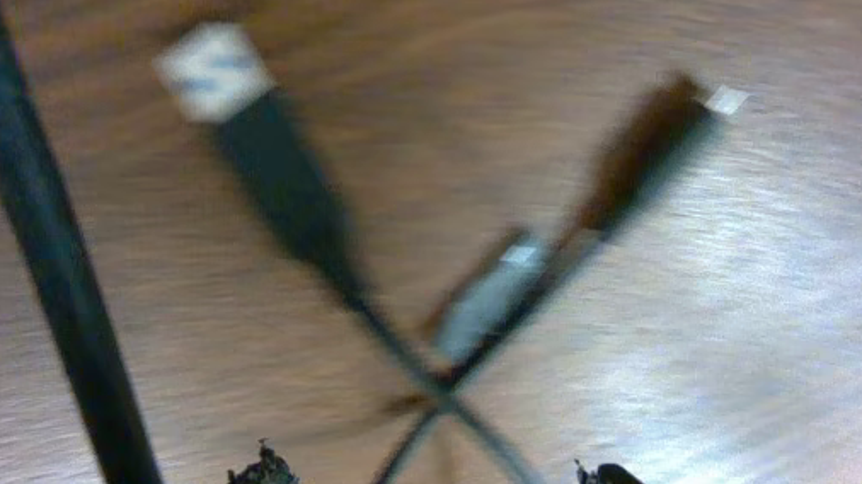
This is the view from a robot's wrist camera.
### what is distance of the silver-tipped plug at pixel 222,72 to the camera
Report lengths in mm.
Looks like 96 millimeters.

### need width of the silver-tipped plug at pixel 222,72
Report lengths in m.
The silver-tipped plug at pixel 222,72: about 0.016 meters.

